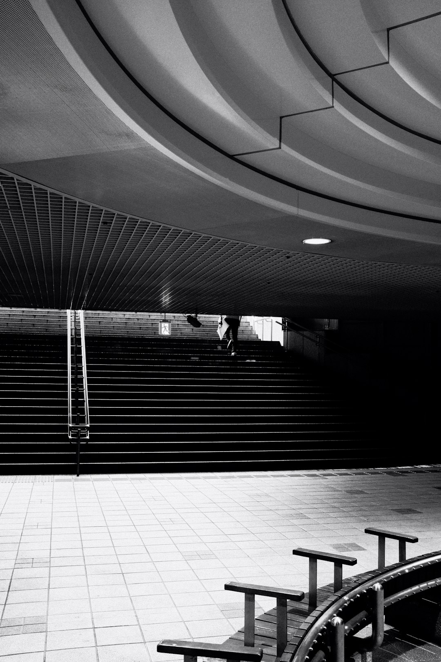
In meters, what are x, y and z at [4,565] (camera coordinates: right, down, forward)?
(-1.82, 1.97, 4.85)

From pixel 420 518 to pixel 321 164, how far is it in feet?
15.4

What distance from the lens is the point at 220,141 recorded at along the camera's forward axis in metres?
3.32

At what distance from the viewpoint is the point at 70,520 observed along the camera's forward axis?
20.7 ft

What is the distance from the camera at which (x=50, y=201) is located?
378 cm

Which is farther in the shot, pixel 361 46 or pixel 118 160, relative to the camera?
pixel 118 160

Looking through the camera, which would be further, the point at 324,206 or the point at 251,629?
the point at 324,206

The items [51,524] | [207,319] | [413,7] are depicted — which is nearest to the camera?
[413,7]

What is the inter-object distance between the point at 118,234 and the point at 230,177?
4.70ft

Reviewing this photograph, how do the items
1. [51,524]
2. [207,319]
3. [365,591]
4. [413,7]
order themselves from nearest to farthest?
[413,7] < [365,591] < [51,524] < [207,319]

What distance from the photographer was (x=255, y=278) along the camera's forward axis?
6594mm

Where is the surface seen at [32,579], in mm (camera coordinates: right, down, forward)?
(-1465, 1937, 4512)

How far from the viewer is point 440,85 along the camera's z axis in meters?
2.96

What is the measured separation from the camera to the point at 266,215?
416 centimetres

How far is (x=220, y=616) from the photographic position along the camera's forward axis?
12.8 ft

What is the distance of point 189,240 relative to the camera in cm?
487

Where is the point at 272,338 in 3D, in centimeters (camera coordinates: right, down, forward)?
(156, 23, 1741)

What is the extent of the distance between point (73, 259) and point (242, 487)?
4.44 meters

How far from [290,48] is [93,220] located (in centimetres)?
222

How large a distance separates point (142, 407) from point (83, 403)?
1.09m

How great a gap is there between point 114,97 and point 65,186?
1.26 meters

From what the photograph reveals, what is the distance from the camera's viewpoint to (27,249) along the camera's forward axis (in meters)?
5.13

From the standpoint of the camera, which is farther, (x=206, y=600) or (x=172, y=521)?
(x=172, y=521)
